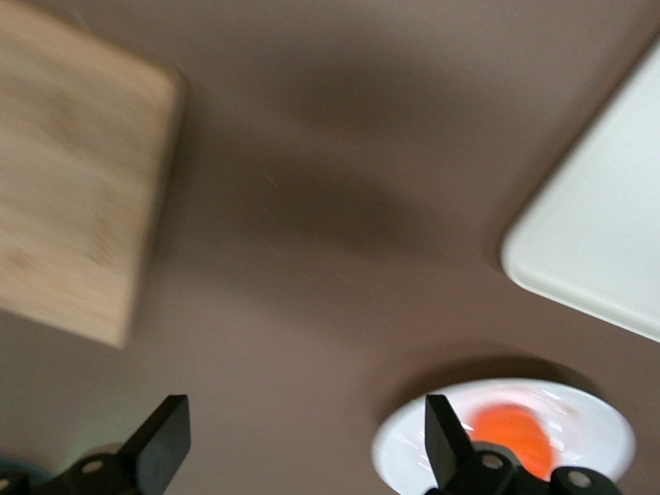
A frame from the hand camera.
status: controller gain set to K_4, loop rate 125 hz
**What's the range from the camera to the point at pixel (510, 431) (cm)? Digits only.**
34.8

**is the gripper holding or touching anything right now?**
it doesn't look like it's holding anything, as the fingers are wide apart with nothing between them.

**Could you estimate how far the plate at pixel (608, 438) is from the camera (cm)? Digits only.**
36.4

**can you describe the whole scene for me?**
the camera looks down at a brown surface, and the picture is a bit blurry. there's a light wooden board on the left, a white flat object with rounded corners on the right, and a white dish with something orange in it near the bottom. two black gripper fingers poke in from the bottom edge.

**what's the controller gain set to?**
the controller gain is set to K_4.

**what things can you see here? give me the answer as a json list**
["wooden board", "white rectangular tray or board", "white round dish", "orange item", "black gripper fingers", "brown surface"]

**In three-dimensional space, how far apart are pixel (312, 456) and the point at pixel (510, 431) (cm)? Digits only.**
21.6

